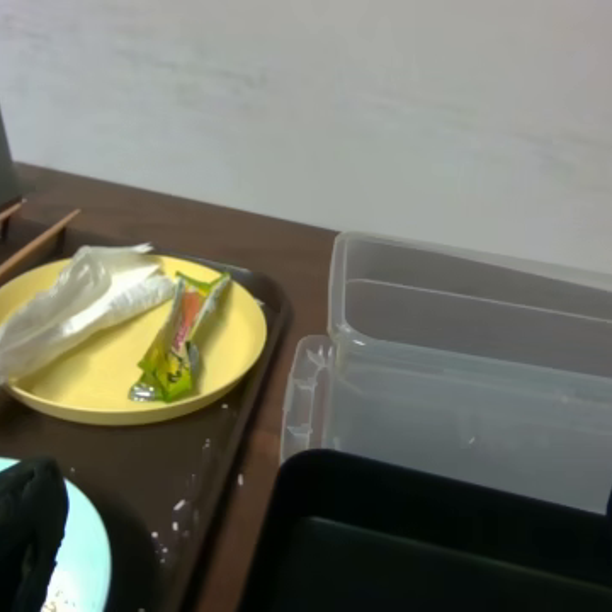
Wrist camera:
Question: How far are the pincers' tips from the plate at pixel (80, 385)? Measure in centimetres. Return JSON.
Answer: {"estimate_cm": 28.8}

